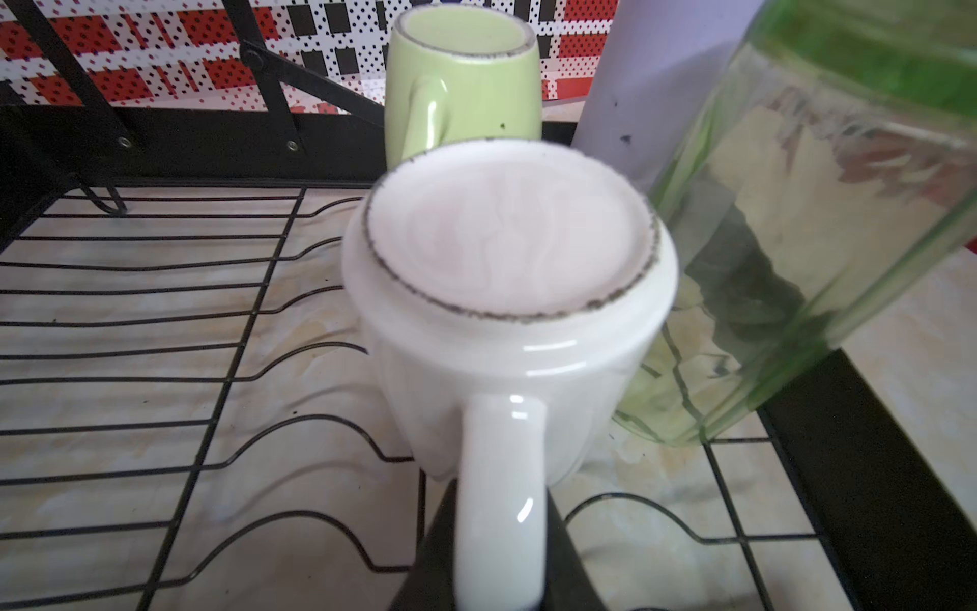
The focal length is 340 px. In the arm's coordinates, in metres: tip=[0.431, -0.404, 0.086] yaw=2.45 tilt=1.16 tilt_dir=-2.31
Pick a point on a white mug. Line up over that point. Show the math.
White mug: pixel (507, 317)
Spot straight below the gripper: (494, 496)
Offset right in the image ≈ -0.003 m
Offset up in the image ≈ 0.014 m
Image right, in the arm's axes = (cos(yaw), sin(yaw)) = (cos(2.45), sin(2.45)) = (-0.770, 0.638)
Image up, in the arm's axes = (-sin(yaw), cos(yaw)) = (-0.638, -0.770)
Move = offset right * image right + offset up * image up = -0.003 * (-0.770, 0.638) + 0.014 * (-0.638, -0.770) = (-0.007, -0.013) m
New position = tip + move = (0.431, -0.404) + (-0.007, -0.013) = (0.424, -0.417) m
Length of the move = sqrt((-0.007)^2 + (-0.013)^2) = 0.015 m
Lined up before the move (within 0.02 m)? 0.015 < 0.02, so yes
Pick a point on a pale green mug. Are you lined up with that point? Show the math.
Pale green mug: pixel (464, 89)
Spot straight below the gripper: (494, 496)
Offset right in the image ≈ -0.015 m
Offset up in the image ≈ 0.114 m
Image right, in the arm's axes = (cos(yaw), sin(yaw)) = (cos(2.45), sin(2.45)) = (-0.770, 0.638)
Image up, in the arm's axes = (-sin(yaw), cos(yaw)) = (-0.638, -0.770)
Move = offset right * image right + offset up * image up = -0.015 * (-0.770, 0.638) + 0.114 * (-0.638, -0.770) = (-0.061, -0.097) m
New position = tip + move = (0.431, -0.404) + (-0.061, -0.097) = (0.370, -0.501) m
Length of the move = sqrt((-0.061)^2 + (-0.097)^2) = 0.115 m
Lined up (within 0.02 m)? 0.115 >= 0.02, so no
